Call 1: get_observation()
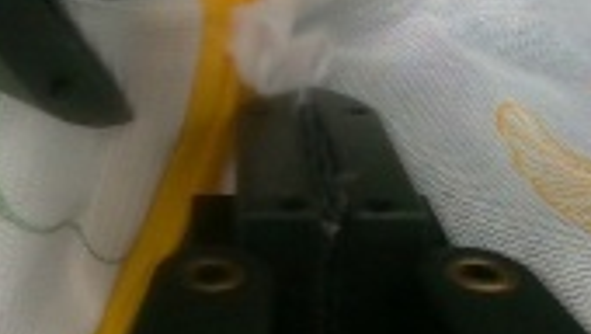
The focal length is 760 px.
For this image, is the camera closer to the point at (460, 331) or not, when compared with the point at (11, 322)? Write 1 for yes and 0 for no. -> 1
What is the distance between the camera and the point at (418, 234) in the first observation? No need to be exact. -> About 76 mm
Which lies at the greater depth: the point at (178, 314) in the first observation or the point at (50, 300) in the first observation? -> The point at (50, 300) in the first observation
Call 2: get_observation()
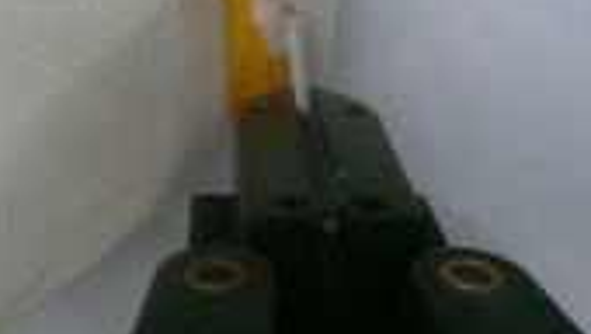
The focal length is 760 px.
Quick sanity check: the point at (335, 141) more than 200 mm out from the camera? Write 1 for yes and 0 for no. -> 0
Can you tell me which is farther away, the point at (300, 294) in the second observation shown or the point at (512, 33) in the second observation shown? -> The point at (512, 33) in the second observation shown
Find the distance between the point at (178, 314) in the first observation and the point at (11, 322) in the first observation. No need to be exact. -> About 79 mm
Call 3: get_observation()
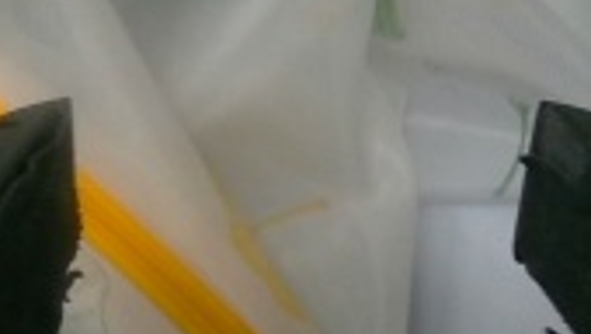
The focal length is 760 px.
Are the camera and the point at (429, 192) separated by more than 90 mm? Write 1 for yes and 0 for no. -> 1
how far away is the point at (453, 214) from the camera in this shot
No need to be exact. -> About 219 mm
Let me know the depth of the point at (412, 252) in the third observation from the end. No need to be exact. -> About 76 mm
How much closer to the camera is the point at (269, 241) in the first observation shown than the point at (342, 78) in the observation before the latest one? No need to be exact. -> 79 mm
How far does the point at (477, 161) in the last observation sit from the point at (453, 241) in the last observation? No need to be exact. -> About 28 mm
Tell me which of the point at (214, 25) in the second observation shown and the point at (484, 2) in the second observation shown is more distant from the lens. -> The point at (484, 2) in the second observation shown
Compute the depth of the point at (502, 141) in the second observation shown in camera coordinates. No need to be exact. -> About 151 mm
